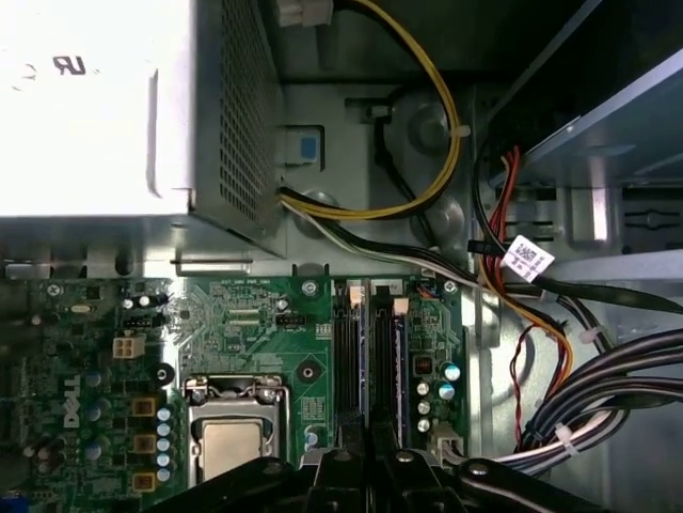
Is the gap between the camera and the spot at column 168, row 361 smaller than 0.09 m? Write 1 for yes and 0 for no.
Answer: 0
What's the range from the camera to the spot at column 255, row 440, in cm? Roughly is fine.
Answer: 21 cm from the camera.
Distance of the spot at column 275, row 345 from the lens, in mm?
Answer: Somewhere near 217 mm.
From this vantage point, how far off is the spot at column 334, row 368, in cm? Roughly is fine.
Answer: Estimated at 21 cm.
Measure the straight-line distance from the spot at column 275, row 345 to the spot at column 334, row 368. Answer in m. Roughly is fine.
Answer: About 0.03 m.
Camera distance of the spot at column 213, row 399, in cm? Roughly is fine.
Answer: 21 cm, roughly.
